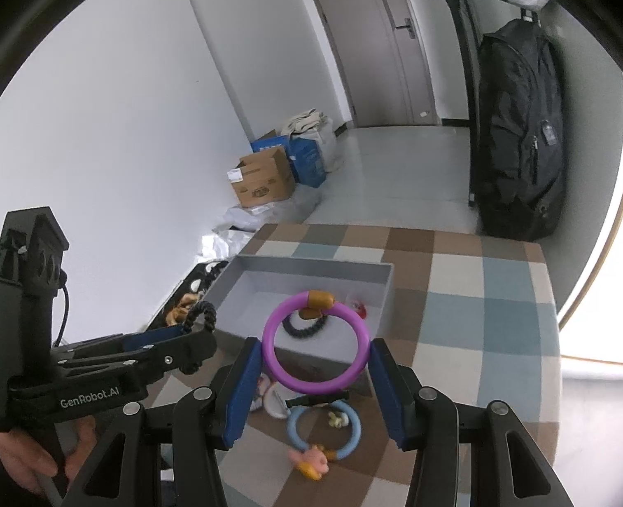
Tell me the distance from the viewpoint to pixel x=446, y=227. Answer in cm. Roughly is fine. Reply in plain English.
Pixel x=446, y=227 lies at roughly 92 centimetres from the camera.
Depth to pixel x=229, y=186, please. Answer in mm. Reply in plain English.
In camera coordinates, pixel x=229, y=186 has a depth of 1244 millimetres.
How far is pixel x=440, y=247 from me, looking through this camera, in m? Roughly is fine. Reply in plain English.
The depth of pixel x=440, y=247 is 0.29 metres.
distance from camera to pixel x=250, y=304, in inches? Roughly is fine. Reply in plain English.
From the lens, pixel x=250, y=304 is about 12 inches away.
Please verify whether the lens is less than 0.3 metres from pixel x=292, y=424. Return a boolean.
true
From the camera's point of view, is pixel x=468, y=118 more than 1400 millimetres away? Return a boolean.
true
